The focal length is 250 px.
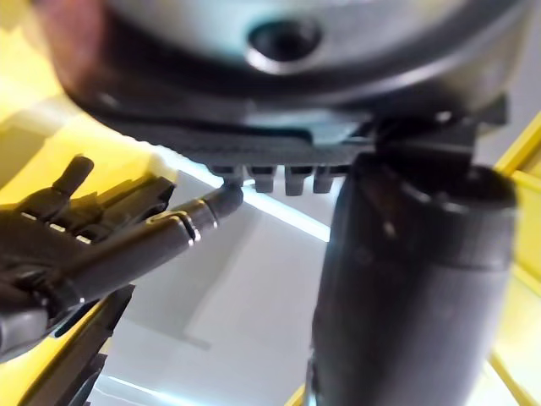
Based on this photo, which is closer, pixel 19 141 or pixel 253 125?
pixel 253 125

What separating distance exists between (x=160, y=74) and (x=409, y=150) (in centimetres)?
5.1

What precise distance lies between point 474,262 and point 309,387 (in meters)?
0.068

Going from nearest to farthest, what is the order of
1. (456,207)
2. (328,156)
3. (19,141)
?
(456,207) → (328,156) → (19,141)

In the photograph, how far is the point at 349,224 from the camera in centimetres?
5.7

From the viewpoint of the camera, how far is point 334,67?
45mm

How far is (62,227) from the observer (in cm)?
21.9

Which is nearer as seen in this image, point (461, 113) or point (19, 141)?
point (461, 113)

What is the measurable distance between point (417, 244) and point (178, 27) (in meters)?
0.056

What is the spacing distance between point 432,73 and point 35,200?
10.01 inches

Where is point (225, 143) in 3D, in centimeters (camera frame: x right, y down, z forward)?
(-1.4, -1.8, 6.3)

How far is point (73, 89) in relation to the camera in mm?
52

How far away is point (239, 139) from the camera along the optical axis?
61mm

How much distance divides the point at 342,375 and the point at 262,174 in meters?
0.070

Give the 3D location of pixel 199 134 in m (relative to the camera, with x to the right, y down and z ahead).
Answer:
(-0.019, -0.019, 0.060)

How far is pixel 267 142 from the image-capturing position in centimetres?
6.2

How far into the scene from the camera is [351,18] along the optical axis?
40mm

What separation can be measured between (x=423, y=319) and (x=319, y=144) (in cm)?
4.3

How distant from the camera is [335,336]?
6.6 centimetres

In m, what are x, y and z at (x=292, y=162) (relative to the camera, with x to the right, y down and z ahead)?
(0.003, -0.015, 0.071)

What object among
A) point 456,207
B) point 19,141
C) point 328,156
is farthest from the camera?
point 19,141

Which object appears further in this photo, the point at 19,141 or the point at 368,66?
the point at 19,141

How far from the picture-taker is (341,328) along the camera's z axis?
6.3 cm
